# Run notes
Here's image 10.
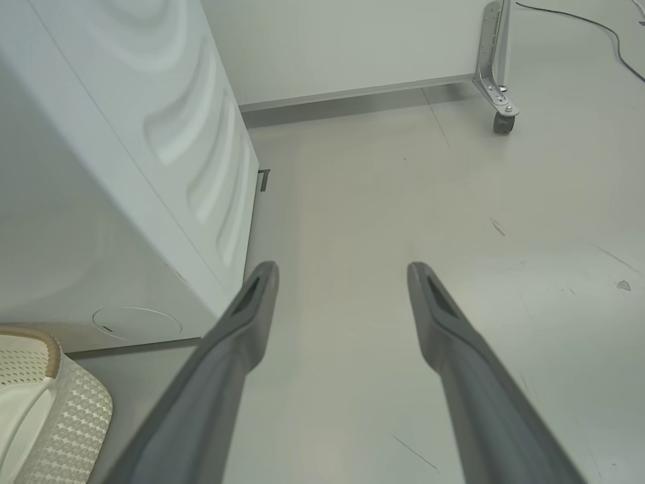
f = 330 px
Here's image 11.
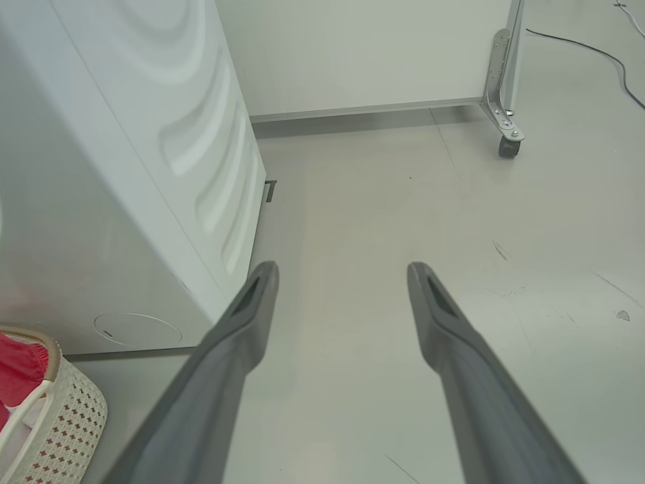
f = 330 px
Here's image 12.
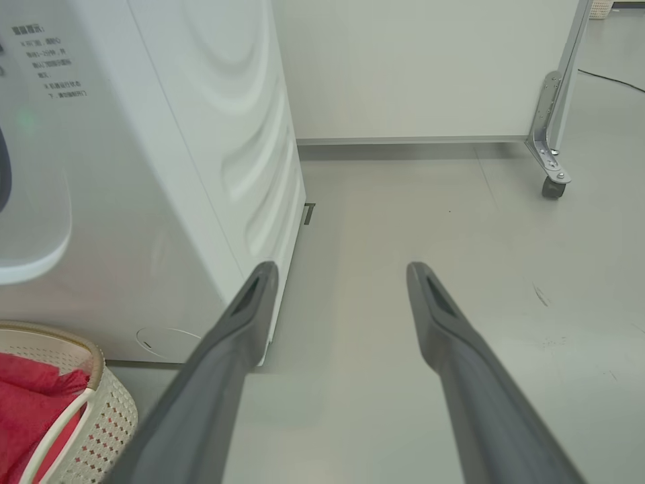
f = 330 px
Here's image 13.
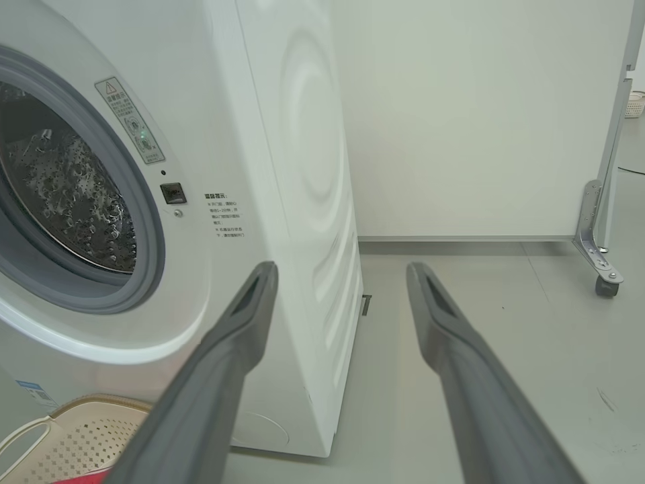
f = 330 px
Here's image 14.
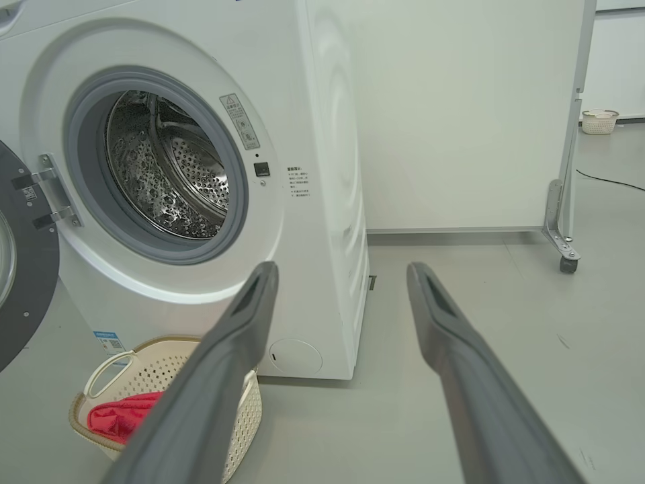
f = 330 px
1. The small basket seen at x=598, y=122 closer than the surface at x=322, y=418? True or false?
false
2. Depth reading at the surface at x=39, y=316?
Roughly 52.4 centimetres from the viewpoint.
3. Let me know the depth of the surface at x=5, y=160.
Roughly 49.4 centimetres.
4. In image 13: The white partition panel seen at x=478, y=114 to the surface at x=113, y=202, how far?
Best guess: 73.5 centimetres.
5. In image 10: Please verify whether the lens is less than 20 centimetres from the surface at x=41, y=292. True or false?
false
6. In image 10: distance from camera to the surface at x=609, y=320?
It's 43.8 centimetres away.
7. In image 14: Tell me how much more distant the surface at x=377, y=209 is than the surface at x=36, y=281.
I'd say 56.2 centimetres.
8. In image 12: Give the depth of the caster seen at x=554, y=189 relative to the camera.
I'd estimate 72.3 centimetres.
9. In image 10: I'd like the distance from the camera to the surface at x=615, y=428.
Depth: 34.9 centimetres.
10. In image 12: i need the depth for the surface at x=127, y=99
Its depth is about 23.2 centimetres.
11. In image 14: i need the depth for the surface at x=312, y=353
Maybe 62.2 centimetres.
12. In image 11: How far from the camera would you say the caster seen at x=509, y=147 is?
Approximately 74.4 centimetres.
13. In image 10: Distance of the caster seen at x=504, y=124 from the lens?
That's 73.8 centimetres.
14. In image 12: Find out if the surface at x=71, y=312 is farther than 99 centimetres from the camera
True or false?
false
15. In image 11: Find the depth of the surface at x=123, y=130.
29.3 centimetres.
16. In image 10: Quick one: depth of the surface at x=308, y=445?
Looks like 38.3 centimetres.
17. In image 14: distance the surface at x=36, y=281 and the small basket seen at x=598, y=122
roughly 324.1 centimetres
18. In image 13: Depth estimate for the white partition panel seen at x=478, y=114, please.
That's 74.1 centimetres.
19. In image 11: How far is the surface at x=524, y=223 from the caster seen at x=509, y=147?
About 21.4 centimetres apart.
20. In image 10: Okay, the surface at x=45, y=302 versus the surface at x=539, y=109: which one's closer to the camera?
The surface at x=45, y=302, by the look of it.
